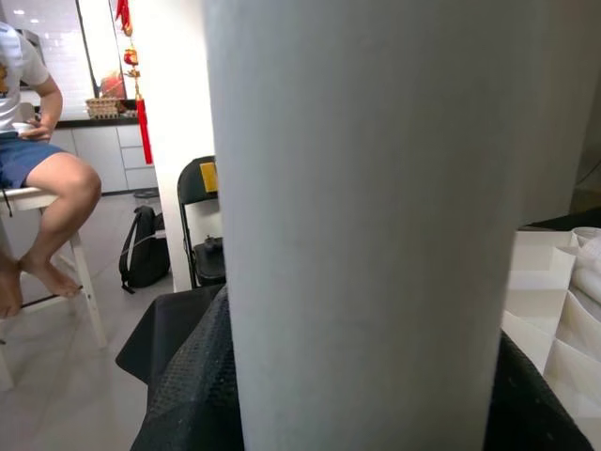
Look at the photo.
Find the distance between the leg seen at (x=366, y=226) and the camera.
5.6cm.
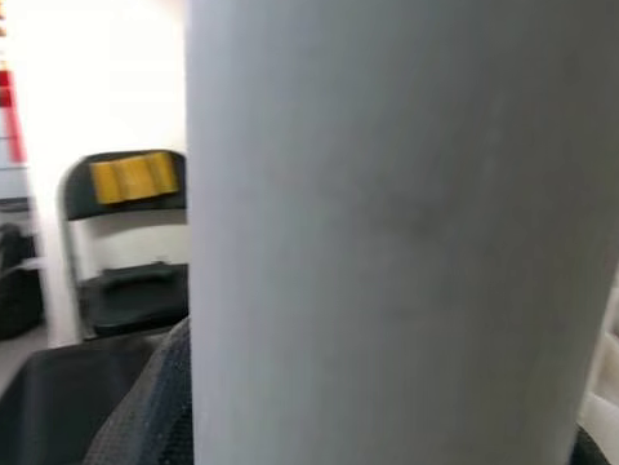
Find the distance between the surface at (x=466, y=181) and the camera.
5.3cm.
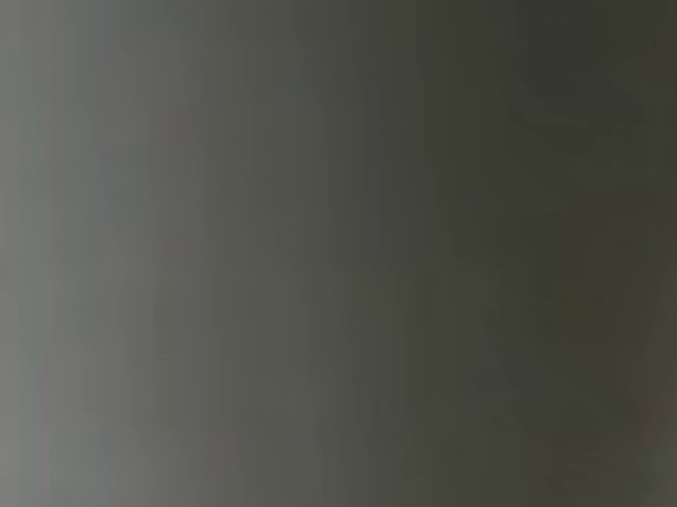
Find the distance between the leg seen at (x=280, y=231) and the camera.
5.2cm.
